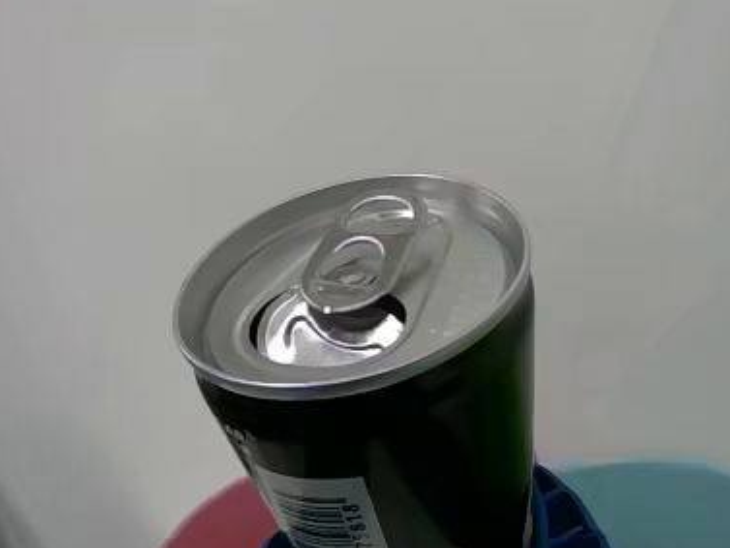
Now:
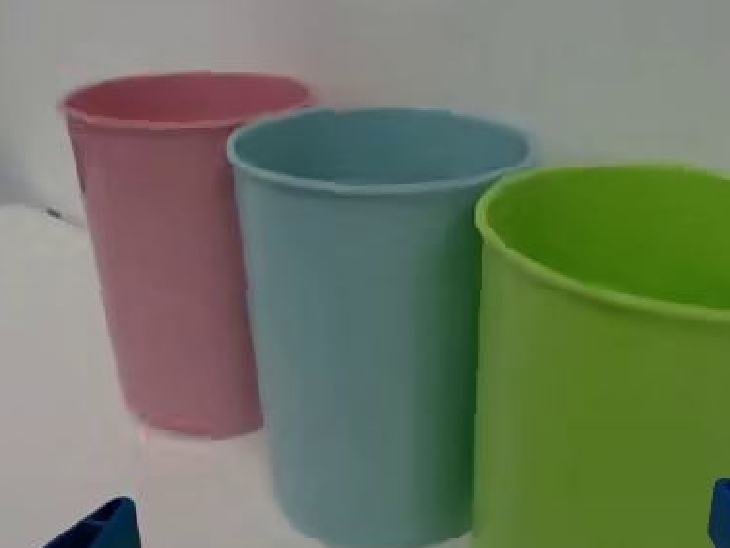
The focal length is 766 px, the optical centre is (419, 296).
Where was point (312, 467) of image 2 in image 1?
out of view
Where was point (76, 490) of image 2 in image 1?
out of view
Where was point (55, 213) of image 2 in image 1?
out of view
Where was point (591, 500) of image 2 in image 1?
out of view
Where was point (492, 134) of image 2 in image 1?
[721, 490]
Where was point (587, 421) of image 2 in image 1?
out of view
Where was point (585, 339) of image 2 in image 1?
out of view
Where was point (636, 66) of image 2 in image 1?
out of view
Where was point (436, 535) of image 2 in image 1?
out of view
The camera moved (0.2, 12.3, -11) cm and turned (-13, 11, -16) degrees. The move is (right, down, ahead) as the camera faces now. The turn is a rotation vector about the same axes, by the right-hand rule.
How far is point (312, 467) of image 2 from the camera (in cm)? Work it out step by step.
In image 1: out of view, so can't triangulate
Estimated depth ~ 42.2 cm
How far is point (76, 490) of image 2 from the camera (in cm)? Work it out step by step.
In image 1: out of view, so can't triangulate
Estimated depth ~ 47.9 cm
